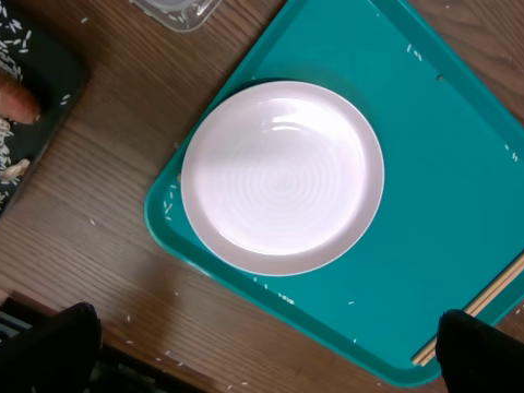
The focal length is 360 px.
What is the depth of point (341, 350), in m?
0.411
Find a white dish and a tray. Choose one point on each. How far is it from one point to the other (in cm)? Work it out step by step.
White dish: at (284, 169), depth ≈ 33.6 cm
Tray: at (478, 189), depth ≈ 37.2 cm
Offset in the image plane ≈ 20.7 cm
Depth offset = 37.2 - 33.6 = 3.6 cm
Straight-line distance = sqrt(offset in the image plane^2 + depth offset^2) = sqrt(20.7^2 + 3.6^2) = 21.0 cm
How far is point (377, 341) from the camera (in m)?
0.427
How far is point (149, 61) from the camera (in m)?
0.295
